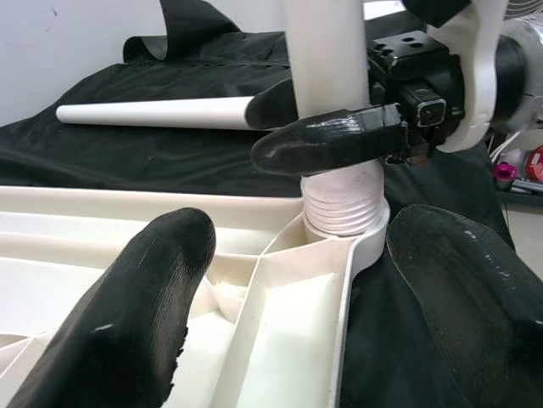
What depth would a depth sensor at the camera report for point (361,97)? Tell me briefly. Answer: Estimated at 7 in.
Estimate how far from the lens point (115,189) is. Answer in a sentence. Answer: The camera is 13 in from point (115,189).
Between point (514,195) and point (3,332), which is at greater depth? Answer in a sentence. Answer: That's point (514,195).
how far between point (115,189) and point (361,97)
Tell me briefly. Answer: Best guess: 10 in.
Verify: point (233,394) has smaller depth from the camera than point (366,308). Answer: yes
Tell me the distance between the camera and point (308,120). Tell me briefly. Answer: Close to 6 in.
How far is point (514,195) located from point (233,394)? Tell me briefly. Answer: roughly 40 in
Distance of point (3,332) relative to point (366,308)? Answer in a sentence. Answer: It's about 9 in.
